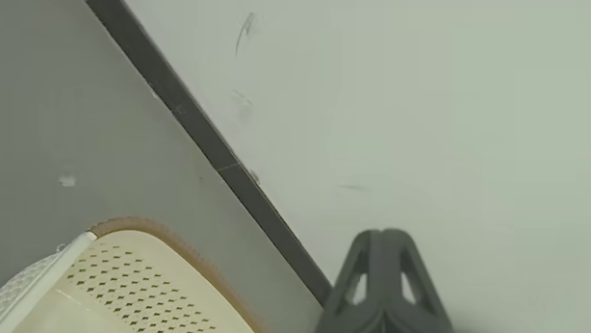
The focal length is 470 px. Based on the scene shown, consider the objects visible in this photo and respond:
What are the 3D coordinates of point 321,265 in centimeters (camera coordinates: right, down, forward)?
(4.8, 17.3, 82.4)

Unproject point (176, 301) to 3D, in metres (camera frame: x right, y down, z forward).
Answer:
(-0.120, 0.141, 0.518)

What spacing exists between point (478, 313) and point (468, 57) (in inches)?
18.98

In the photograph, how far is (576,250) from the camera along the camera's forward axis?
0.629m

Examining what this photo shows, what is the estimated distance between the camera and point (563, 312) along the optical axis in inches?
28.08

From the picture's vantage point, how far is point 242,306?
0.503 meters

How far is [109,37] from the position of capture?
2.180 feet

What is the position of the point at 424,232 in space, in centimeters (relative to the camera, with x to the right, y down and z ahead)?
(20.0, 10.4, 70.9)

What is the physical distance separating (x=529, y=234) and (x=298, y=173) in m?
0.356

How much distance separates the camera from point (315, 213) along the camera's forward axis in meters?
0.766

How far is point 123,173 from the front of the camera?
0.624m

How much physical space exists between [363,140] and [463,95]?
0.153 m

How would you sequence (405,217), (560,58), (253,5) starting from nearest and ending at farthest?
(560,58) < (253,5) < (405,217)

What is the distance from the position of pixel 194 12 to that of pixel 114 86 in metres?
0.141

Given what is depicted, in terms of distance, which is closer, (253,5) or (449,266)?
(253,5)

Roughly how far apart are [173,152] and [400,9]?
1.207ft

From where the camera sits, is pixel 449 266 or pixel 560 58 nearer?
pixel 560 58

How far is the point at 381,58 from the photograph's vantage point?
561 millimetres

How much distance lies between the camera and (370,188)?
69.4 centimetres

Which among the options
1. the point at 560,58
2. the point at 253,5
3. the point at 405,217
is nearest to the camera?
the point at 560,58

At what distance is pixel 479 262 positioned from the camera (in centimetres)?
71.0

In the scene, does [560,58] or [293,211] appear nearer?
[560,58]

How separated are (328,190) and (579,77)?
1.264 feet
